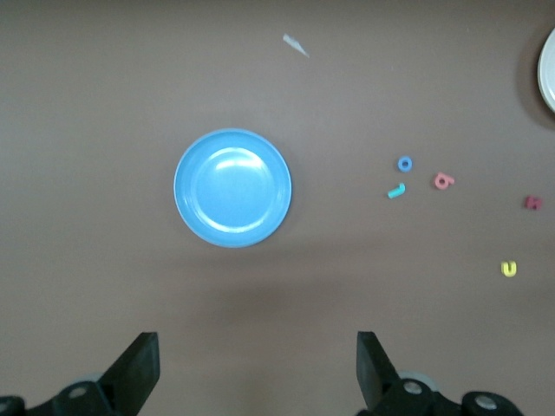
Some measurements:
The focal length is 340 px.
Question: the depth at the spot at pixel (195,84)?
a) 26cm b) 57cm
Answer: b) 57cm

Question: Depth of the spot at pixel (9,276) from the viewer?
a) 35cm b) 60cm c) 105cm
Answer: b) 60cm

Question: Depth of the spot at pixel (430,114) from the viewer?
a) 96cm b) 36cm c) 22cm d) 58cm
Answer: d) 58cm

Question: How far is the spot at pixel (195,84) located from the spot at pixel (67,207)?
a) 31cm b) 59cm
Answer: a) 31cm

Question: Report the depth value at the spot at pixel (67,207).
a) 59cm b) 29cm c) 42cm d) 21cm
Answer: a) 59cm

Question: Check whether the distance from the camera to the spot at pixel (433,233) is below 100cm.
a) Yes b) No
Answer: a) Yes

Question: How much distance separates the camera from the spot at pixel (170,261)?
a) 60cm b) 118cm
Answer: a) 60cm

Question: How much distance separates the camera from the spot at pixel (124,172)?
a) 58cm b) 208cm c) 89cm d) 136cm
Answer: a) 58cm

